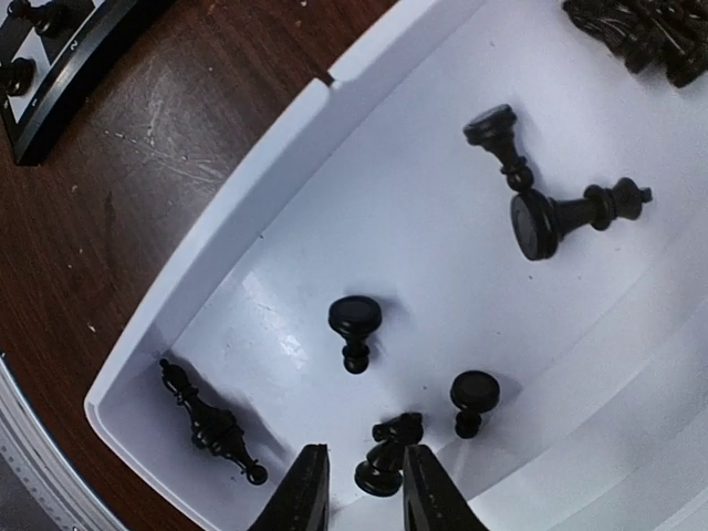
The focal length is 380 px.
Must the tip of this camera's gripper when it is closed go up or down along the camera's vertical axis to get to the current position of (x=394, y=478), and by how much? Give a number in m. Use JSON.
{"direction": "down", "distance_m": 0.021}

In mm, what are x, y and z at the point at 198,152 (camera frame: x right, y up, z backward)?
(-55, 38, -117)

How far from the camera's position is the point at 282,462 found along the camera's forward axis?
0.444ft

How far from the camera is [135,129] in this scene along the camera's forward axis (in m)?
0.118

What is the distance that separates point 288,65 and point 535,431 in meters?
0.136

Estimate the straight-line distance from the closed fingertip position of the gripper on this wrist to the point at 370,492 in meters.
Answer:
0.035

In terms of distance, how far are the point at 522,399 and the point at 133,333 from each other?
0.121 meters

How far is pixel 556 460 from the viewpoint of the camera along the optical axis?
4.67 inches

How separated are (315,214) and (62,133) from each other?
4.95 inches

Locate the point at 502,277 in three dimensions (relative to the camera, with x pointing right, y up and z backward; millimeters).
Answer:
(43, -4, -108)

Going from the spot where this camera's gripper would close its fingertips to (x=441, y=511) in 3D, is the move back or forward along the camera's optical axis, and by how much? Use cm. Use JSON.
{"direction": "back", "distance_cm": 3.1}

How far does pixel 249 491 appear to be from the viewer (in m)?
0.124

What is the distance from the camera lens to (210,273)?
103 mm

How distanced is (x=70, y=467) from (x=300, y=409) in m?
0.202

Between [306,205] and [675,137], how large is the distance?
125 millimetres

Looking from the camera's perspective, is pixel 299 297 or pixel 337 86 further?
pixel 299 297

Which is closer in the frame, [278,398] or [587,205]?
[587,205]

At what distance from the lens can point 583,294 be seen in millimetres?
105

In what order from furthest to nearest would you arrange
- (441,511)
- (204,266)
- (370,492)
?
(370,492) → (204,266) → (441,511)

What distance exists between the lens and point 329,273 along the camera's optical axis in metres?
0.116

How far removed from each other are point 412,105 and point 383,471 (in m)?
0.119

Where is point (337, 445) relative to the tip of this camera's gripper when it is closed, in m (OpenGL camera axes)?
(-0.010, -0.014, -0.037)

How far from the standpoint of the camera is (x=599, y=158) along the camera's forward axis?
9.6 cm

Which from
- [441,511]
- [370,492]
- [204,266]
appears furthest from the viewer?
[370,492]

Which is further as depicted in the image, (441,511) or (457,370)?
(457,370)

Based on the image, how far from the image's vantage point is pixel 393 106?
103 millimetres

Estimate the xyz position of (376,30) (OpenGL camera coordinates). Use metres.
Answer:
(0.003, 0.045, -0.064)
